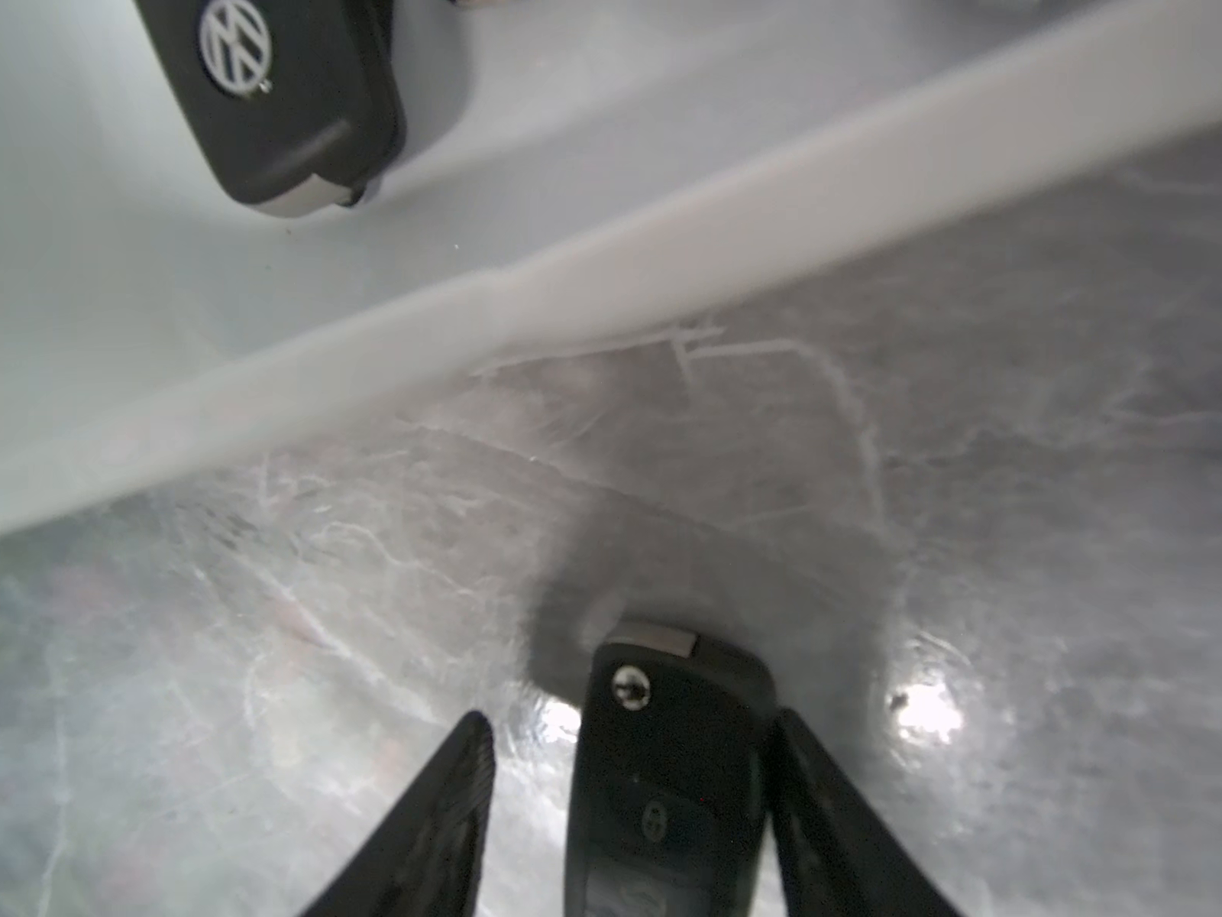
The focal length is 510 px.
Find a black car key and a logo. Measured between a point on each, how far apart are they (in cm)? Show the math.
Black car key: pixel (679, 711), depth ≈ 7.8 cm
Logo: pixel (221, 33), depth ≈ 7.4 cm
Difference in the image plane ≈ 11.4 cm
Depth difference = 7.8 - 7.4 = 0.4 cm
Distance = √(difference in the image plane² + depth difference²) = √(11.4² + 0.4²) = 11.4 cm
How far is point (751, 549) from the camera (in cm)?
9.2
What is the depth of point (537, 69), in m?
0.09
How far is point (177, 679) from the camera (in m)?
0.13
